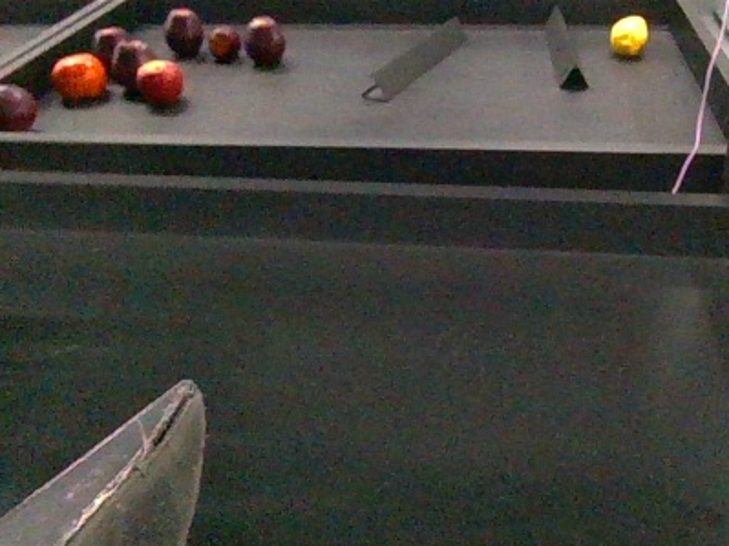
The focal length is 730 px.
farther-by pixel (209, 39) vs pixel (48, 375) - 798 millimeters.
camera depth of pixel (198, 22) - 1458 millimeters.
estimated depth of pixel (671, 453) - 575 millimeters.
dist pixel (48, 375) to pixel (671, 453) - 564 millimeters.
